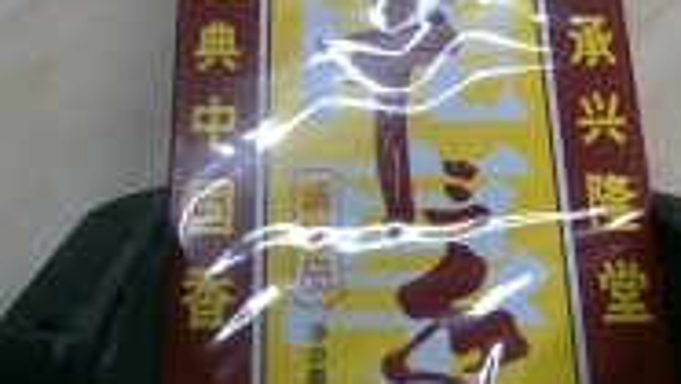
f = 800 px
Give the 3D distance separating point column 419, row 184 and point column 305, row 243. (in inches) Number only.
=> 0.5
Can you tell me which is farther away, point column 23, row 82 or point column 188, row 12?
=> point column 23, row 82
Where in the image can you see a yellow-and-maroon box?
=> column 415, row 104
